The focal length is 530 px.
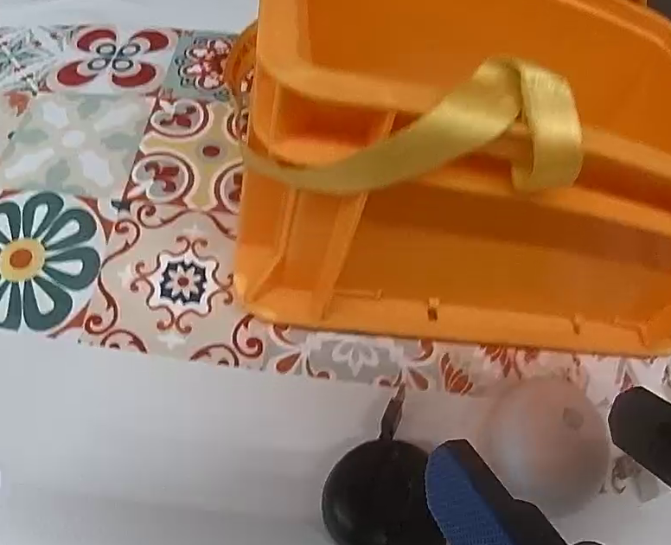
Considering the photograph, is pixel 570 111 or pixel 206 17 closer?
pixel 570 111

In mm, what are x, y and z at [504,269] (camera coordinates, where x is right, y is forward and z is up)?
(82, 248, 2)

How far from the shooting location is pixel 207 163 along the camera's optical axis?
31.9 centimetres

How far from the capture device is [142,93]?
0.346 meters

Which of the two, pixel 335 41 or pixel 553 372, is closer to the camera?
pixel 553 372

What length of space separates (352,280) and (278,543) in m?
0.125

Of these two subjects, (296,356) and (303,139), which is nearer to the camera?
(303,139)

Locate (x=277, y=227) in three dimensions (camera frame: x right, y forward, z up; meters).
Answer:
(-0.026, 0.239, 0.020)

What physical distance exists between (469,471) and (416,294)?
170 millimetres

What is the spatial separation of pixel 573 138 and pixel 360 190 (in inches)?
2.96

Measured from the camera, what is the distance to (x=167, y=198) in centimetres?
29.5

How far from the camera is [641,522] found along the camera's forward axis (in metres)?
0.248

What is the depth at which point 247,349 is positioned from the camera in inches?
10.04

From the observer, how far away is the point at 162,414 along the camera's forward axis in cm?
22.7

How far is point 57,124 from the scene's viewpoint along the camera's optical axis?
1.034 feet

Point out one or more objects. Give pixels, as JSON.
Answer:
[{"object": "black retractable cable reel", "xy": [379, 517]}]

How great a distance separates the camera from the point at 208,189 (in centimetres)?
30.6

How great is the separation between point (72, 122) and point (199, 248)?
0.140 metres
